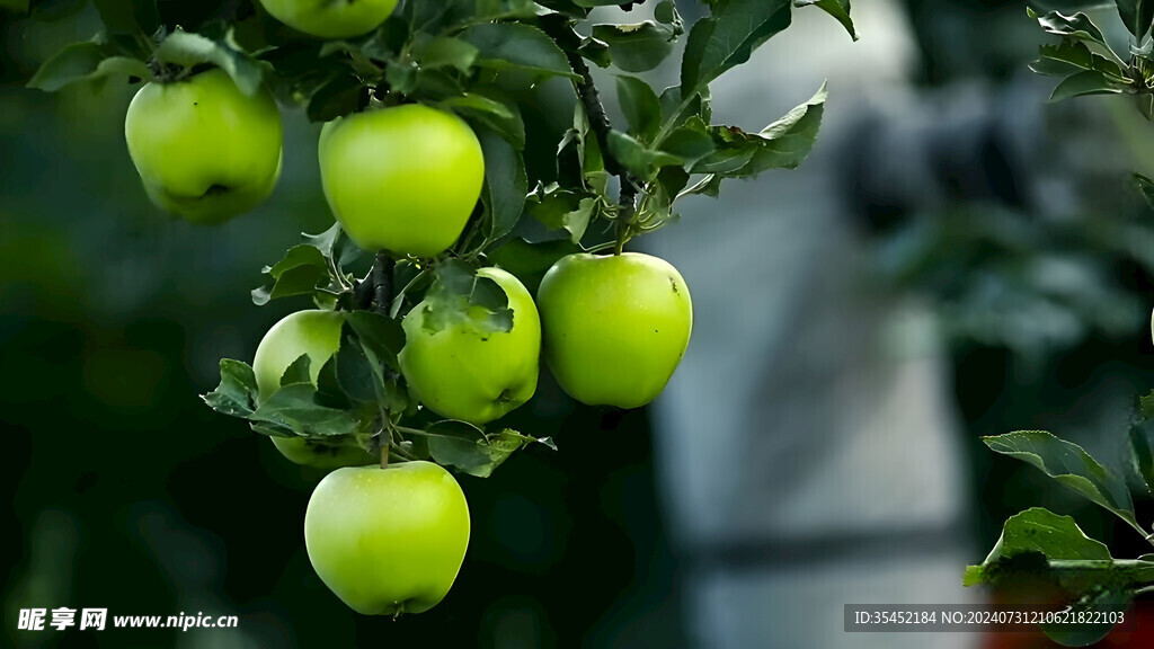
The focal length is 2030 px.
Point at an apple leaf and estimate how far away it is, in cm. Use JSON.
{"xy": [475, 446], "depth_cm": 91.2}
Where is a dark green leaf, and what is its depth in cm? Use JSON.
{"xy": [1067, 468], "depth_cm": 102.5}
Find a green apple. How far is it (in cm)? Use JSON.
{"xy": [401, 177], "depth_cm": 83.8}
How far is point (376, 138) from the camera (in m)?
0.838
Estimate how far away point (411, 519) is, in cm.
88.9
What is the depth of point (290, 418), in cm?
86.1
